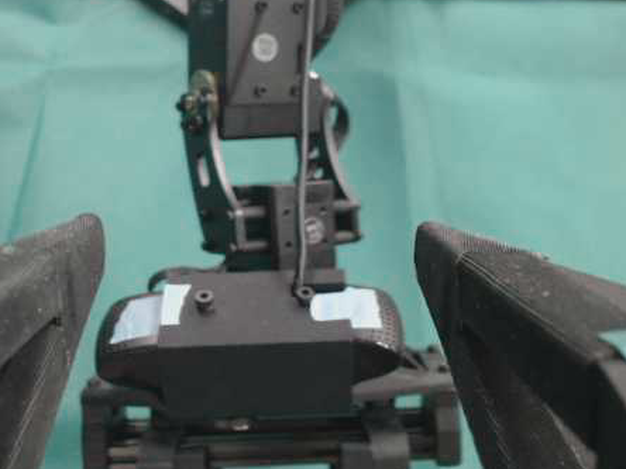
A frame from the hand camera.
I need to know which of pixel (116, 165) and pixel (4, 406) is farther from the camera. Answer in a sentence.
Comparing pixel (116, 165) with pixel (4, 406), the object at greater depth is pixel (116, 165).
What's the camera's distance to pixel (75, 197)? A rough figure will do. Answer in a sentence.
From the viewpoint of this photo, pixel (75, 197) is 0.54 m away.
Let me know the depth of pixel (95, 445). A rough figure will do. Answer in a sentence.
Along the camera's viewing axis, pixel (95, 445) is 0.30 m out.
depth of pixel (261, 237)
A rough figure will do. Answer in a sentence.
Pixel (261, 237) is at a depth of 0.29 m.
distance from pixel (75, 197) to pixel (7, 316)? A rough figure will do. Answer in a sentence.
The distance from pixel (75, 197) to pixel (7, 316) is 0.44 m.
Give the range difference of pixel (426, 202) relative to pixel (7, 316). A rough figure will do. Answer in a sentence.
Along the optical axis, pixel (426, 202) is offset behind pixel (7, 316) by 0.45 m.
